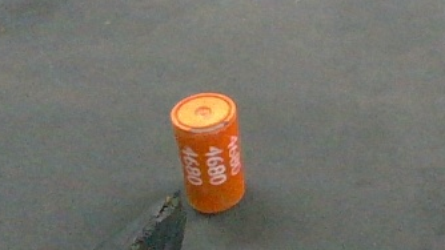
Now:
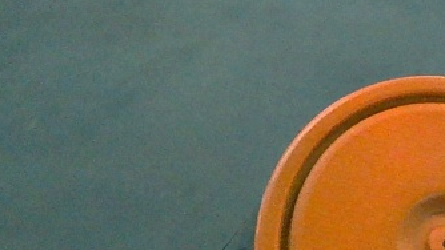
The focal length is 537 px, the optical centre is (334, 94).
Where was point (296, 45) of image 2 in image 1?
out of view
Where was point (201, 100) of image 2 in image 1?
[235, 12]
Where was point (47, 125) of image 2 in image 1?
[116, 24]
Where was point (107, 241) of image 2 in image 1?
[151, 88]
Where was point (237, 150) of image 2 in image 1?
[256, 43]
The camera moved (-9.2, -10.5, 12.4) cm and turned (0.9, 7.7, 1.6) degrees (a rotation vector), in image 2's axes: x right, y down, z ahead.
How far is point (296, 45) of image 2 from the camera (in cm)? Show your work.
In image 1: out of view, so can't triangulate
Depth ~ 75.1 cm
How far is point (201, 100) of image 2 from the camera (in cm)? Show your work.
In image 1: (235, 12)
Lens distortion: small
Without the rotation = (235, 12) rotated by (-0.9, -7.7, -1.6) degrees = (156, 22)
Disparity in y = 22 - 100 = -78 px
Pixels from centre = 22 - 94 = -72 px
Depth = (focal length * move down - pixels from centre * move ahead) / disparity = (537 * (-10.5) - (-72) * 12.4) / (-78) = (-5638.5 - (-892.8)) / (-78) = -4745.7 / (-78) = 60.8 cm
